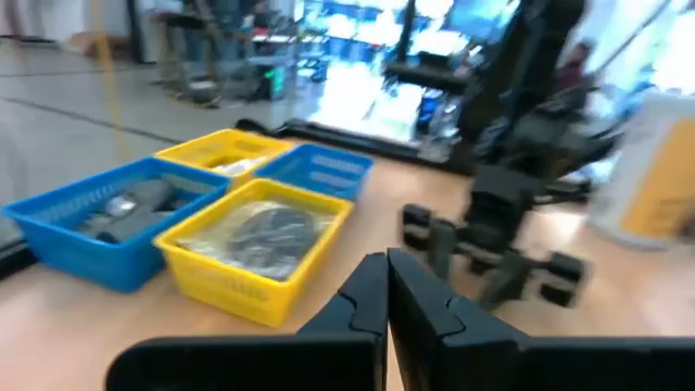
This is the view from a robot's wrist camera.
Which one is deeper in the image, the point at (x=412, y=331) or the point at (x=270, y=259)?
the point at (x=270, y=259)
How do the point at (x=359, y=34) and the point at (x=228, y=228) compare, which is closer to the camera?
the point at (x=228, y=228)
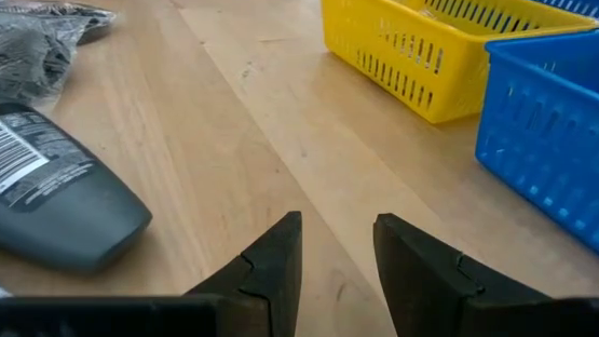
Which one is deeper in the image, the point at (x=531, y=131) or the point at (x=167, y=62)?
the point at (x=167, y=62)
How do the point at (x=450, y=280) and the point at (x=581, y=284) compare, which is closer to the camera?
the point at (x=450, y=280)
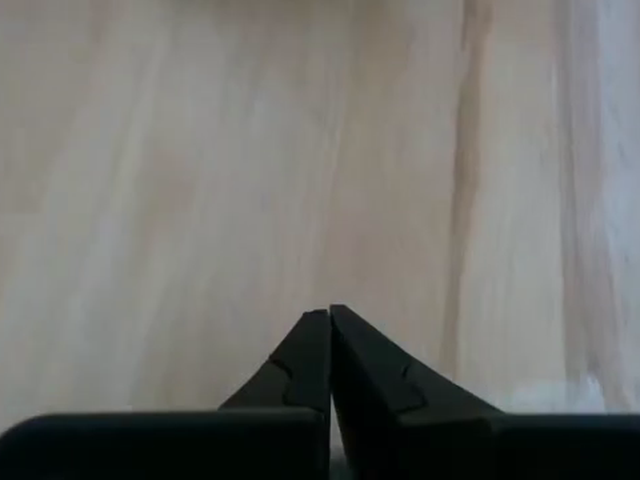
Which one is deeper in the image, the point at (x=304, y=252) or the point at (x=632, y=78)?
the point at (x=632, y=78)
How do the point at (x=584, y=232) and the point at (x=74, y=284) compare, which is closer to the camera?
the point at (x=74, y=284)
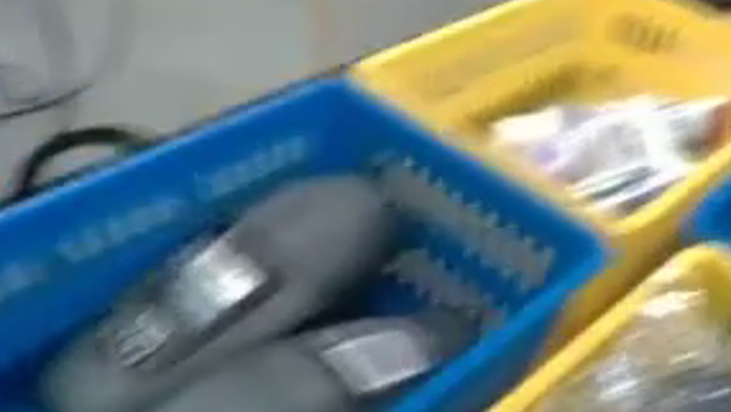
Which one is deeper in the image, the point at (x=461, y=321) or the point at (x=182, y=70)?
the point at (x=182, y=70)
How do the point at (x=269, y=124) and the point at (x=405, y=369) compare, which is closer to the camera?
the point at (x=405, y=369)
